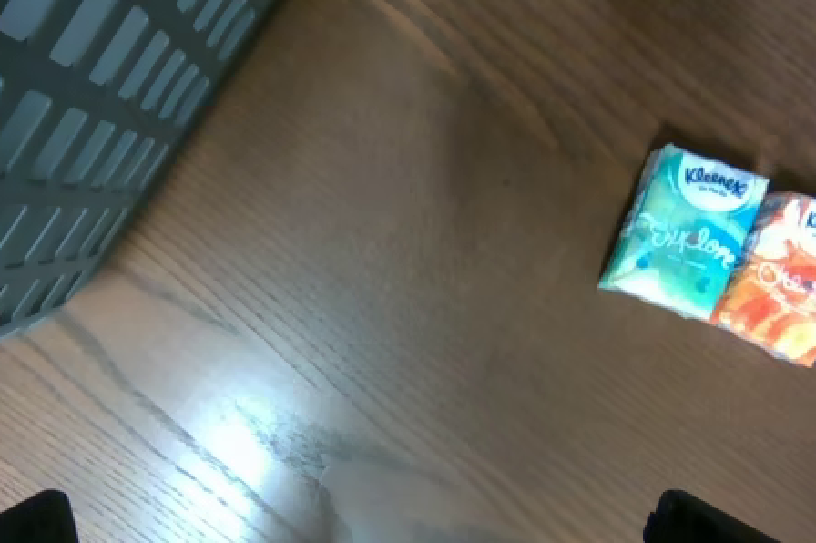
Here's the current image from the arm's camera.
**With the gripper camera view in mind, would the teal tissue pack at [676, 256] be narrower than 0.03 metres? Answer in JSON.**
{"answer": false}

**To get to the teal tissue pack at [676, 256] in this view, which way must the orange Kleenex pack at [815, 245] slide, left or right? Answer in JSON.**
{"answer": "left"}

